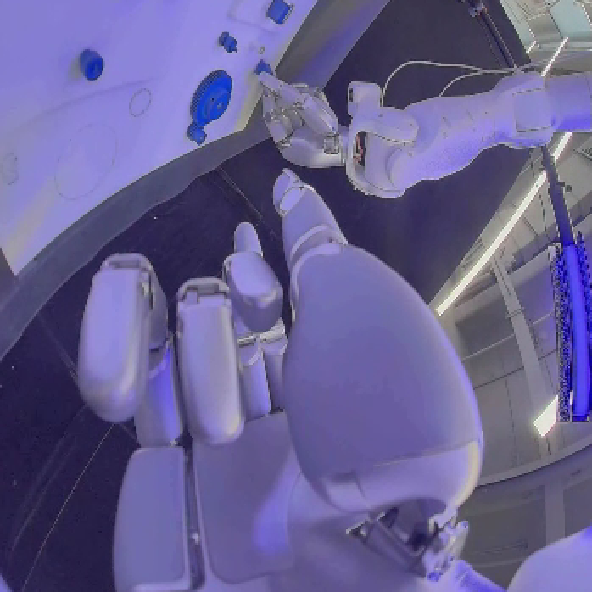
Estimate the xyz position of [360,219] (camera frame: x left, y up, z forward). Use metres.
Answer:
(-0.339, 0.321, 1.142)

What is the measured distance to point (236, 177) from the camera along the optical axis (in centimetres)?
88.6

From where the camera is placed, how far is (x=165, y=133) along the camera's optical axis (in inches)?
8.23

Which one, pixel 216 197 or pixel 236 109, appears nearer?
pixel 236 109

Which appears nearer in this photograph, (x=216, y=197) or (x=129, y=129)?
(x=129, y=129)

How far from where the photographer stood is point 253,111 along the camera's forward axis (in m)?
0.370

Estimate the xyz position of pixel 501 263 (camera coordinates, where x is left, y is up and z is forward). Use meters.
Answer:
(-2.508, 0.272, 2.088)

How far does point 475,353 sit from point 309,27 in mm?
3097

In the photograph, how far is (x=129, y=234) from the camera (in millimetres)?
668

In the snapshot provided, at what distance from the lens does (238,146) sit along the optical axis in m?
0.444

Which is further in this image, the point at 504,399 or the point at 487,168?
the point at 504,399

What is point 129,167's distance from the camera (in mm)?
192

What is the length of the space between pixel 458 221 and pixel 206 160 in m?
1.309

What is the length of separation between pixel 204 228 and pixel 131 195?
0.638 meters

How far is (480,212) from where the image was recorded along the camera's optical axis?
40.58 inches

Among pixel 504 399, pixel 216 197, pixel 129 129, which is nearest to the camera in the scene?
pixel 129 129

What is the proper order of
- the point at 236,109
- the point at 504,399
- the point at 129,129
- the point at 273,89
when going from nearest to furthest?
the point at 129,129 < the point at 273,89 < the point at 236,109 < the point at 504,399

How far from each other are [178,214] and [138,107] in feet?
2.339

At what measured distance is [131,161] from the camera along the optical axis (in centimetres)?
18.9

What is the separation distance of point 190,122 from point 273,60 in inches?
6.38

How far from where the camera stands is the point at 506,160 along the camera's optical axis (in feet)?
2.871

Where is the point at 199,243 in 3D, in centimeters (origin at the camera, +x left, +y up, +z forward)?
(37.3, 15.7, 82.6)

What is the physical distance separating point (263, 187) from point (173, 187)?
68.6 cm
